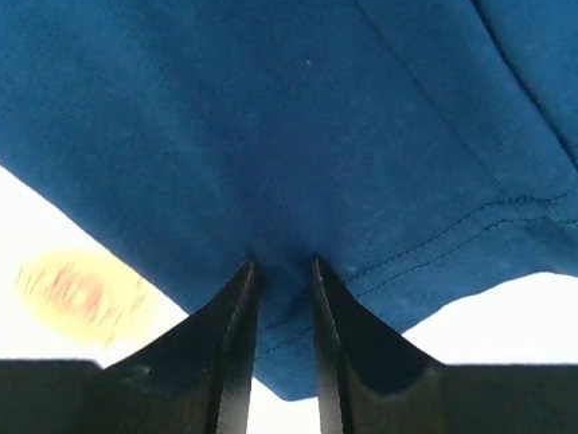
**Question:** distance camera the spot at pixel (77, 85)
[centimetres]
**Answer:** Around 12.3 centimetres.

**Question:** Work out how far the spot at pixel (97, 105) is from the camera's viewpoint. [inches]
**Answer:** Somewhere near 5.0 inches.

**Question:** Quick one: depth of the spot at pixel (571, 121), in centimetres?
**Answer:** Depth: 11.8 centimetres.

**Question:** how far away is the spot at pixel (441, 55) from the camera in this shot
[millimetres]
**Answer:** Close to 115 millimetres.

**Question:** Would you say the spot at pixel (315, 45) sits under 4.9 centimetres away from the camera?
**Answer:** No.

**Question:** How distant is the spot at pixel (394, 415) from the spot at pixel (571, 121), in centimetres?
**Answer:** I get 9.9 centimetres.

